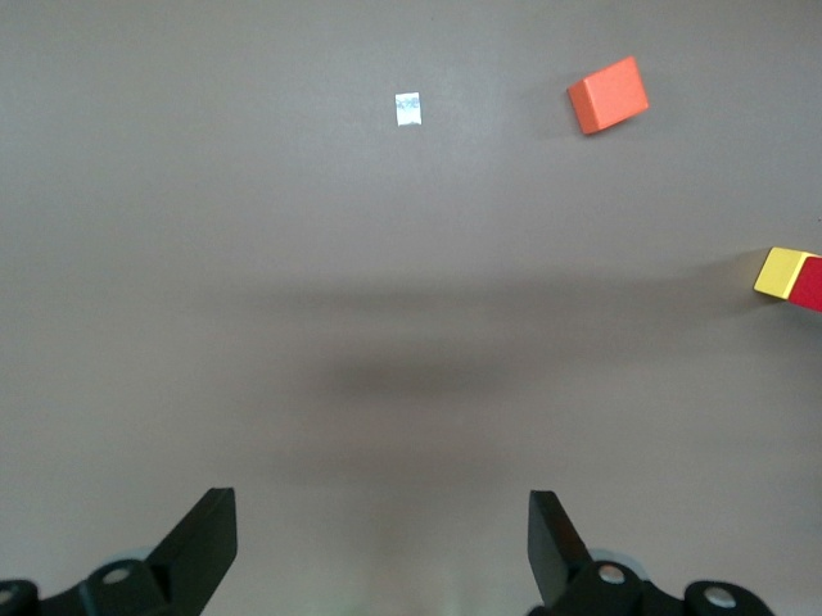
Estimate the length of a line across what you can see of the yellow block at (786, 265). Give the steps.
Real span ≈ 4.8 cm
Edge pixels: (772, 294), (794, 250)
Span in the image = √((794 − 772)² + (294 − 250)²) = 49 px
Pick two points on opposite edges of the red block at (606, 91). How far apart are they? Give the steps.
Real span ≈ 4.8 cm
Edge pixels: (598, 72), (619, 121)
Span in the image = √((619 − 598)² + (121 − 72)²) = 53 px
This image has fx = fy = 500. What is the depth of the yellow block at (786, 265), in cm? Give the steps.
Distance from the camera = focal length × real span ÷ span in the image = 500 × 4.8 ÷ 49 = 49.0 cm
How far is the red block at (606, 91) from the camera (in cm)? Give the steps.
Distance from the camera = focal length × real span ÷ span in the image = 500 × 4.8 ÷ 53 = 45.3 cm
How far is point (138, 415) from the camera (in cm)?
58.8
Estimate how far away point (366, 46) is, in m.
0.48
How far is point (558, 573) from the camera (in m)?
0.12
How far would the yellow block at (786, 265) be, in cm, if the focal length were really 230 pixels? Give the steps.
Distance from the camera = focal length × real span ÷ span in the image = 230 × 4.8 ÷ 49 = 22.5 cm
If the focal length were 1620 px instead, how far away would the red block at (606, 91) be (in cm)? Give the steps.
Distance from the camera = focal length × real span ÷ span in the image = 1620 × 4.8 ÷ 53 = 146.7 cm
